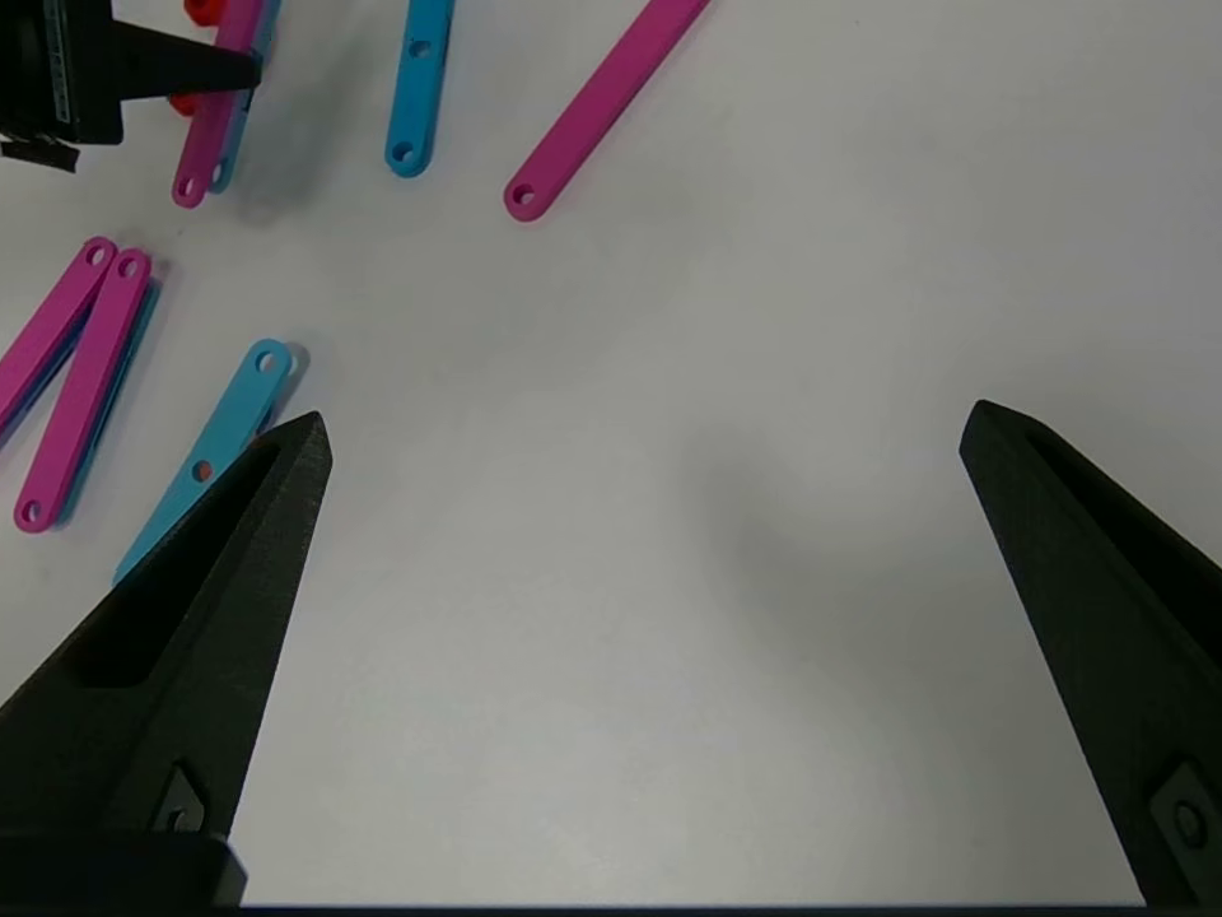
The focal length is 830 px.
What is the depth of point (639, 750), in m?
0.27
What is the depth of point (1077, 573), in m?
0.09
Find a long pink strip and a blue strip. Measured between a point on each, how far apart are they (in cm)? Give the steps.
Long pink strip: pixel (110, 326), depth ≈ 35.5 cm
Blue strip: pixel (415, 112), depth ≈ 34.8 cm
Offset in the image plane ≈ 16.0 cm
Depth offset = 35.5 - 34.8 = 0.7 cm
Straight-line distance = √(offset in the image plane² + depth offset²) = √(16.0² + 0.7²) = 16.0 cm
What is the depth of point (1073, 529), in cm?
9.4
